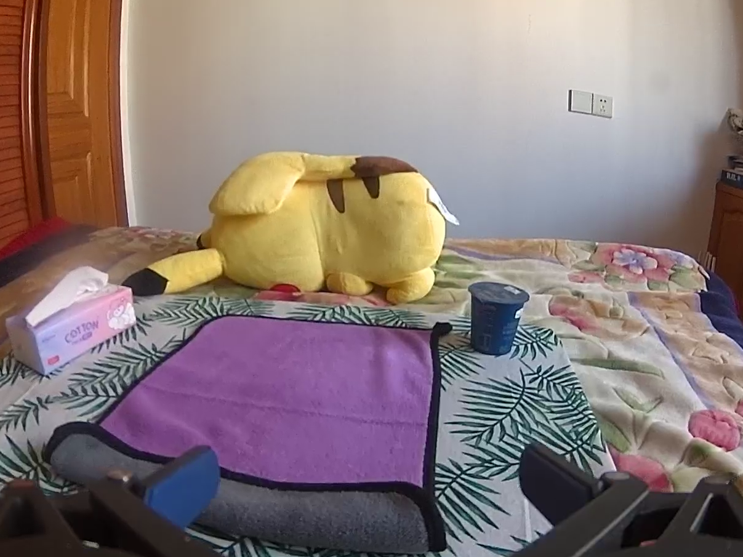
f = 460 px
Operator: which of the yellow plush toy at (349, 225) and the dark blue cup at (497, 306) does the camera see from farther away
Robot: the yellow plush toy
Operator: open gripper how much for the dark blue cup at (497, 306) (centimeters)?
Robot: 5.4 cm
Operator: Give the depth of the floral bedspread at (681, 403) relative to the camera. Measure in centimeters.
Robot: 43.2 cm
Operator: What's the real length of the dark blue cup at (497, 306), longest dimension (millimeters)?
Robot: 81 mm
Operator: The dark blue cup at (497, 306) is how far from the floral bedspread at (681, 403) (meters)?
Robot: 0.251 m
